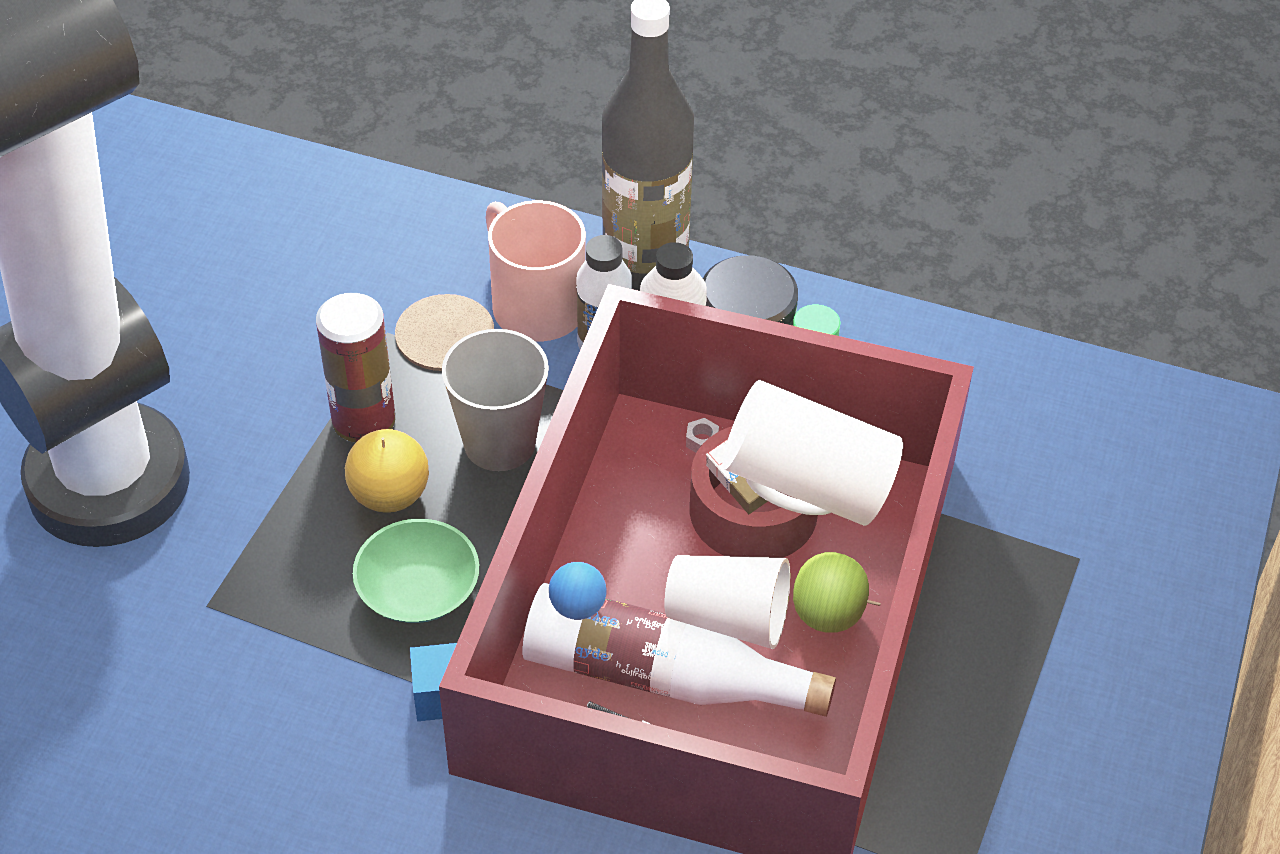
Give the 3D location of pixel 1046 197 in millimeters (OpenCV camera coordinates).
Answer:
(603, -340, 3152)

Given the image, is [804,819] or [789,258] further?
[789,258]

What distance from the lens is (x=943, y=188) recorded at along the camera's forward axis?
10.371 ft

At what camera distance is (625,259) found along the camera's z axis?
5.999 ft

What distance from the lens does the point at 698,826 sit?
1.517 meters

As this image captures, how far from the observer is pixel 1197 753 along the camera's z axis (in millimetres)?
1586

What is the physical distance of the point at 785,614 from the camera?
1591mm

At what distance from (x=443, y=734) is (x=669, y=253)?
0.430 metres

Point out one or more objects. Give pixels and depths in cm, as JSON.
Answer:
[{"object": "coaster", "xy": [438, 327], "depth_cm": 184.1}, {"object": "nut", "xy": [699, 429], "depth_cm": 176.6}]

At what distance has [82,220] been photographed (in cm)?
142.0

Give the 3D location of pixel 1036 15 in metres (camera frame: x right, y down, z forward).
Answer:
(0.637, -0.662, 3.415)

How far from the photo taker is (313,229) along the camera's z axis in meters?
1.921

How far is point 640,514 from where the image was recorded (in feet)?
5.634

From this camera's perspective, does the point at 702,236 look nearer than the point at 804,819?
No

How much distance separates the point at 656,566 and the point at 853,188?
5.169 feet

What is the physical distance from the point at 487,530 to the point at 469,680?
0.249 meters

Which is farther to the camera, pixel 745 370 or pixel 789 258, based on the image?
pixel 789 258

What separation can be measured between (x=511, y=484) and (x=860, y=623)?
308mm
